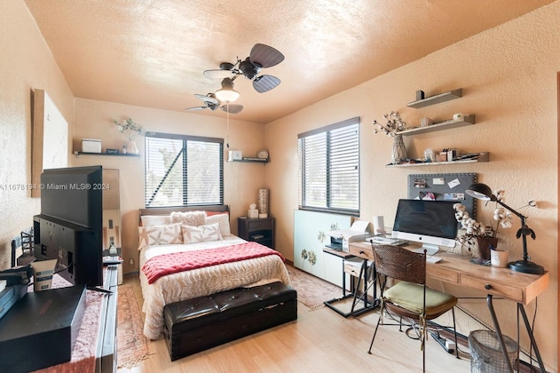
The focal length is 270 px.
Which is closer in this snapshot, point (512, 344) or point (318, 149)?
point (512, 344)

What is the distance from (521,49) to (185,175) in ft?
14.6

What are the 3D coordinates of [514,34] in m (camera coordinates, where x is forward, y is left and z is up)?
(2.09, -1.84, 1.19)

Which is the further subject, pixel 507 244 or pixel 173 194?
pixel 173 194

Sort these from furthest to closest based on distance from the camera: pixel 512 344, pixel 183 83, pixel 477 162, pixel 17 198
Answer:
pixel 183 83 → pixel 477 162 → pixel 512 344 → pixel 17 198

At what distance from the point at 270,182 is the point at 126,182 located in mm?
2476

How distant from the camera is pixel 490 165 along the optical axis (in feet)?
7.43

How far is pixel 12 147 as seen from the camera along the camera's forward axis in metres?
1.56

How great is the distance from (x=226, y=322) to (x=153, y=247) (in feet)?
5.71

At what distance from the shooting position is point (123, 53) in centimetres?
254

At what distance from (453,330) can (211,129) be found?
441cm

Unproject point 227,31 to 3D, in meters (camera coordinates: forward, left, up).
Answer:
(2.19, 0.43, 1.27)

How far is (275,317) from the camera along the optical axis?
2.64 m

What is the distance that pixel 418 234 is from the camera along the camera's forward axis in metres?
2.52

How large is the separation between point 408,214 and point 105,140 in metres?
4.25

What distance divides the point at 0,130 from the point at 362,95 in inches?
129

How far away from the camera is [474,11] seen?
1970 millimetres

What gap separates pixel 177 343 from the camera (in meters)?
2.17

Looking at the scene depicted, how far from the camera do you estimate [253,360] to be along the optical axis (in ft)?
7.14

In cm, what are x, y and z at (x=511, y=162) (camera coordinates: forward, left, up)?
(214, -186, 20)

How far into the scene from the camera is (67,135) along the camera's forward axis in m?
3.09

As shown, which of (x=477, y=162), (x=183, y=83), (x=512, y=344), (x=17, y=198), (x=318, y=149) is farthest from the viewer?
(x=318, y=149)

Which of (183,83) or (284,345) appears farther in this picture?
(183,83)
